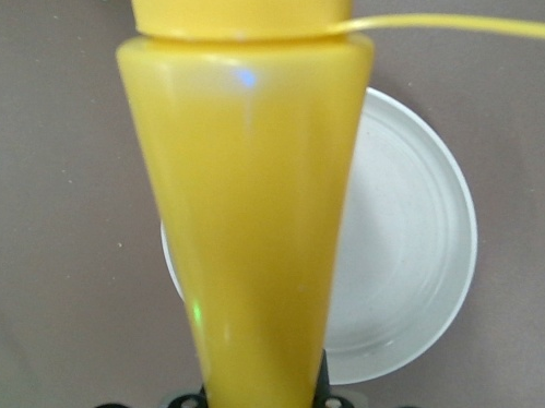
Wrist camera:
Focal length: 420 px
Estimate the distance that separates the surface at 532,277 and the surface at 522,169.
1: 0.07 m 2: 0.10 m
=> 1: 0.07 m
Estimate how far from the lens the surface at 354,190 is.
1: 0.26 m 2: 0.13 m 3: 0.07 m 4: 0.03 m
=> 1: 0.26 m
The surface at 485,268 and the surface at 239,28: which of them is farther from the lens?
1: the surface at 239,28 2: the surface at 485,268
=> 2: the surface at 485,268
